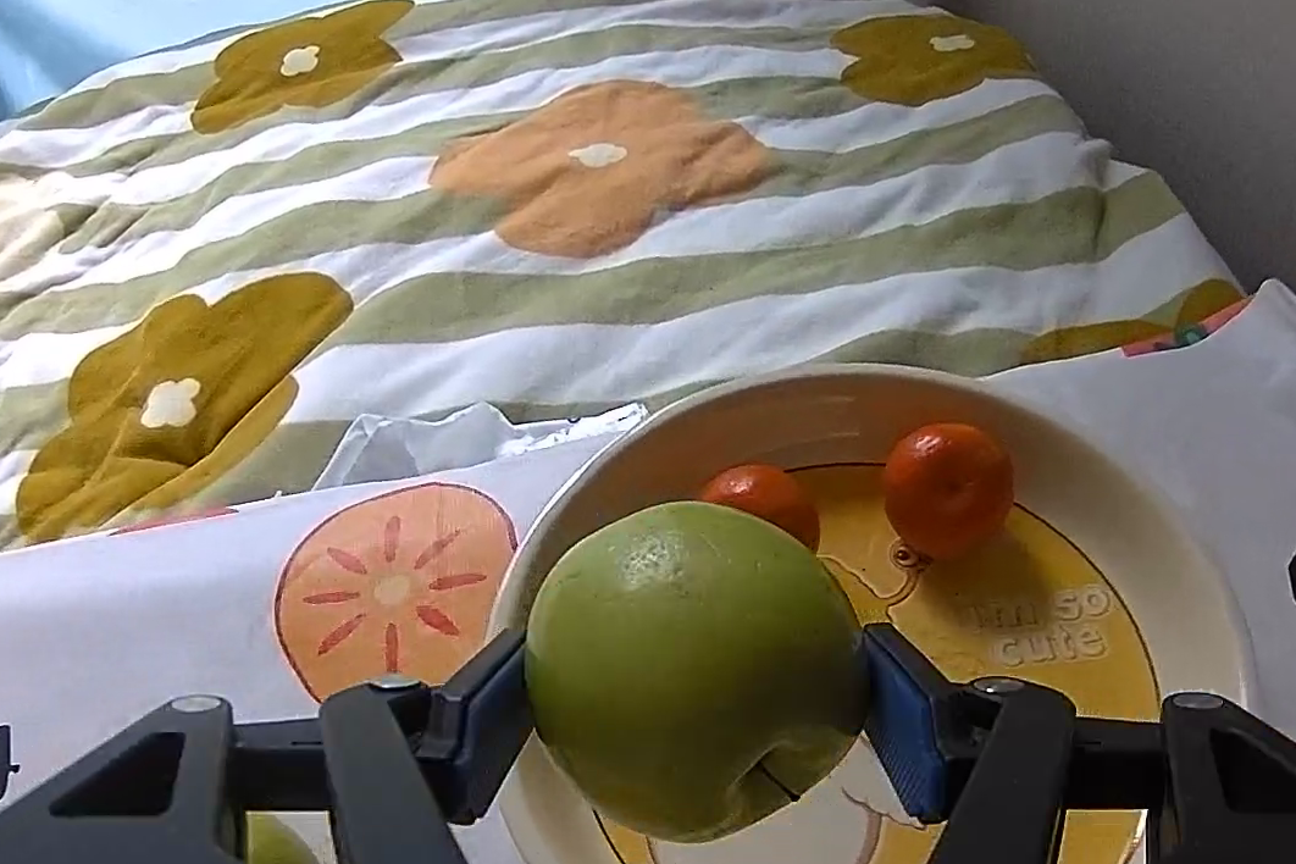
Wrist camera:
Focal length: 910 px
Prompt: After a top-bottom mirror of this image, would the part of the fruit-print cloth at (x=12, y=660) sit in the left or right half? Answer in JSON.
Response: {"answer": "left"}

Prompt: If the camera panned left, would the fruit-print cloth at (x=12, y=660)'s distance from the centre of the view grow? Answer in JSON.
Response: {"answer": "no"}

